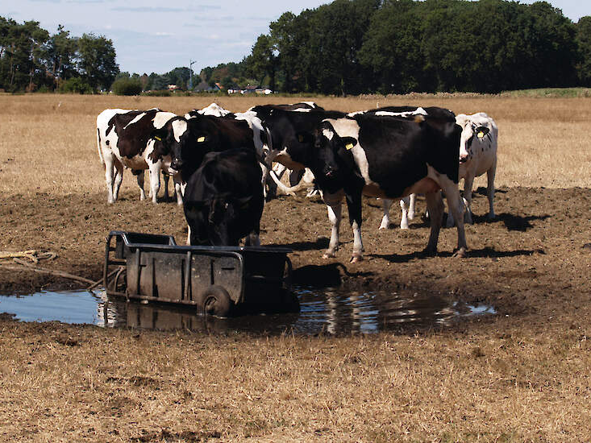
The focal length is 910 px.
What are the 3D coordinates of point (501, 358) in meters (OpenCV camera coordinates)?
(1.83, 1.22, 8.10)

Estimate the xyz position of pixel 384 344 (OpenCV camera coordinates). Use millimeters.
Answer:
(838, 1163, 8602)

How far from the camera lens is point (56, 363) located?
7798 mm

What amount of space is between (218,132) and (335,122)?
2281 millimetres

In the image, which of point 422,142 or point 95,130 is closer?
point 422,142

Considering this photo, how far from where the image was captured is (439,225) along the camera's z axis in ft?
44.9

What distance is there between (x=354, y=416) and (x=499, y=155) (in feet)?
76.3

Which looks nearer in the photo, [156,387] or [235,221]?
[156,387]

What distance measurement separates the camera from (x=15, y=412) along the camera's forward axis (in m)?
6.55

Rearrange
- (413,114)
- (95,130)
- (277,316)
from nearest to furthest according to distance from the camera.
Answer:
1. (277,316)
2. (413,114)
3. (95,130)

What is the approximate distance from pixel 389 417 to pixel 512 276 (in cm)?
596

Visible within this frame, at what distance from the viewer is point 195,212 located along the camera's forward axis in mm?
11511

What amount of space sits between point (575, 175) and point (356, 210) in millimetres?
12025

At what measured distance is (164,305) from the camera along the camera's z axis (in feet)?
35.3

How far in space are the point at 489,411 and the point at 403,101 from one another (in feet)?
230

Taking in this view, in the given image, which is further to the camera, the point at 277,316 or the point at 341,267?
the point at 341,267

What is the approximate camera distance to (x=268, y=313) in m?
10.3

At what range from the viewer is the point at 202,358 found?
26.3 feet

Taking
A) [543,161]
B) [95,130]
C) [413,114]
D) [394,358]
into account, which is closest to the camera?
[394,358]

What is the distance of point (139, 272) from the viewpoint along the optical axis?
1066 centimetres

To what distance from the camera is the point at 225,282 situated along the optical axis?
9957 mm

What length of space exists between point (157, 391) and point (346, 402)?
1491mm

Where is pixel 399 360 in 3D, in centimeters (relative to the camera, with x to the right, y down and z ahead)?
(92, 123, 803)
